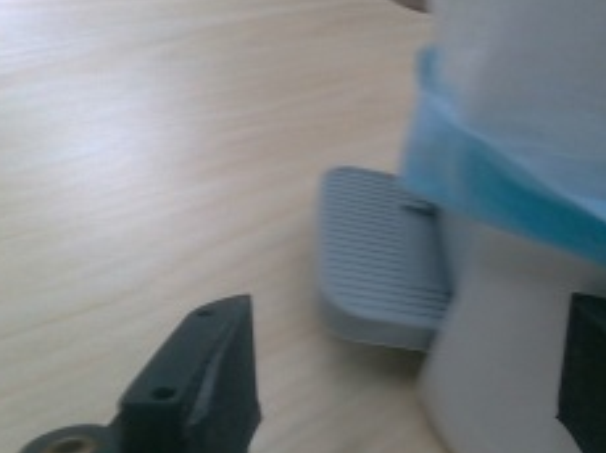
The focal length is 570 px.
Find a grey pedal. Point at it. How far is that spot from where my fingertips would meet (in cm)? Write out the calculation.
Where the fingertips would meet: at (402, 338), depth ~ 11.4 cm
Grey pedal: at (383, 267), depth ~ 17.6 cm
Forward = object depth - fingertip depth = 17.6 - 11.4 = 6.2 cm
Right of the fingertips ~ 0.0 cm
Down from the fingertips ~ -1.8 cm
Distance = sqrt(forward**2 + right**2 + down**2) = sqrt(6.2**2 + 0.0**2 + (-1.8)**2) = 6.5 cm
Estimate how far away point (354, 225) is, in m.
0.188
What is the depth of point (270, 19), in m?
0.331
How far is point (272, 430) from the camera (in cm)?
16.2
